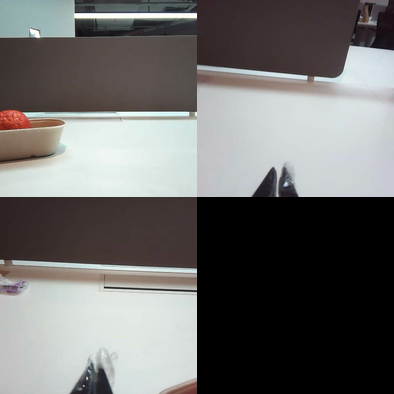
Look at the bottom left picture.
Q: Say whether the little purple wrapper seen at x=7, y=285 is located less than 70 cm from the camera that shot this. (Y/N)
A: Y
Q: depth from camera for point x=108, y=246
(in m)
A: I'd estimate 0.587 m.
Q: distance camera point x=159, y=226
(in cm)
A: About 54.5 cm from the camera.
